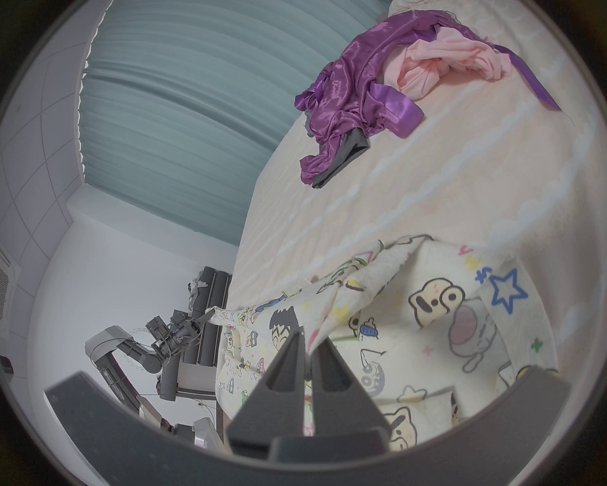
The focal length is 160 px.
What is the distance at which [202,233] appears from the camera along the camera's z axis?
6.829 feet

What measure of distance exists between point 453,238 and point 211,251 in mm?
2370

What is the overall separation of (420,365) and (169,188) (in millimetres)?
2273

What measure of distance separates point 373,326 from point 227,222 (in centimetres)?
223.8

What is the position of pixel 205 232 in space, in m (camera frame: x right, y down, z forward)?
(-1.405, -0.161, 2.140)

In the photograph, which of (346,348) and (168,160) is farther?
(168,160)

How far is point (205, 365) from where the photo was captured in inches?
51.56

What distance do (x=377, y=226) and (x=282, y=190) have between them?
1.373 ft

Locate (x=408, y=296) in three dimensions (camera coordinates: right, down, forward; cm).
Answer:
(8.6, 4.3, 11.6)

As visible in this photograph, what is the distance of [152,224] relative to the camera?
163.8cm

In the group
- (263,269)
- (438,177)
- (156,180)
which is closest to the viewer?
(438,177)

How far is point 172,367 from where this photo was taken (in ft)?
3.92

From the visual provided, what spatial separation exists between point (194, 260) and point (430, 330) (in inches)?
89.91

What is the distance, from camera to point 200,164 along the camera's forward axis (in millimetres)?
1379

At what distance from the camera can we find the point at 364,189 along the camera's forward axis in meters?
0.21

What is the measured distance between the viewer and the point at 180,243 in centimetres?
180.7

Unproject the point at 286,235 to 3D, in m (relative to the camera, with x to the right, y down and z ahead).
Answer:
(-0.036, -0.018, 0.362)

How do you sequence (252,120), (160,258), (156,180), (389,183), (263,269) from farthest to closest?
(160,258), (156,180), (252,120), (263,269), (389,183)

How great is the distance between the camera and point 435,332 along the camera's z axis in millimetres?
89

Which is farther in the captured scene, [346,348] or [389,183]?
[389,183]

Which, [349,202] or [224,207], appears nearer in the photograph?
[349,202]

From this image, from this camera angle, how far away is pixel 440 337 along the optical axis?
0.08 metres

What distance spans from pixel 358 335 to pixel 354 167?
234 mm
